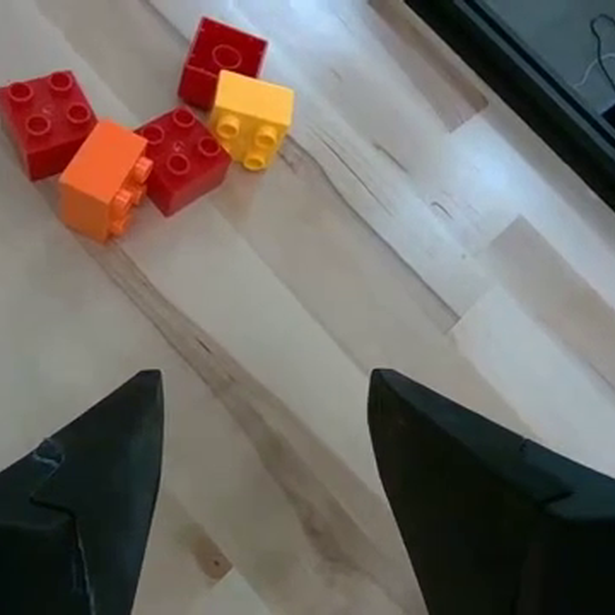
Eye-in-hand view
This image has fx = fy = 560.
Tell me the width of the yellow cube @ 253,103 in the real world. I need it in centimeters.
3.1cm
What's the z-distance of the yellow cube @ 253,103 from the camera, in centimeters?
22.3cm
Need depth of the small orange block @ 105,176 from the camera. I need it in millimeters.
196mm
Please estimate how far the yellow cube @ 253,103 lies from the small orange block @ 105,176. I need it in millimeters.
70mm
